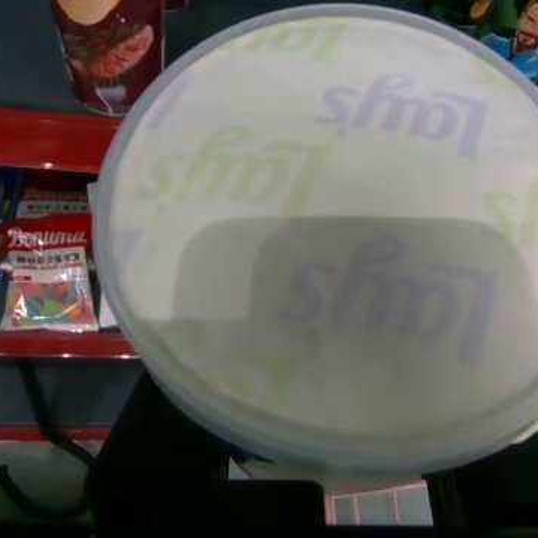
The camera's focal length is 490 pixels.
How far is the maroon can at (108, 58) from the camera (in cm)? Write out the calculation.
Physical size ≈ 5.8 cm
Edge pixels: (65, 58), (162, 58)
Size in pixels = 162 - 65 = 97 px
Distance from the camera = focal length * physical size / size in pixels = 490 * 5.8 / 97 = 29.3 cm
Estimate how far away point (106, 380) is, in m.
1.053
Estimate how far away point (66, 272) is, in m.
0.692
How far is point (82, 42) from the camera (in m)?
0.282
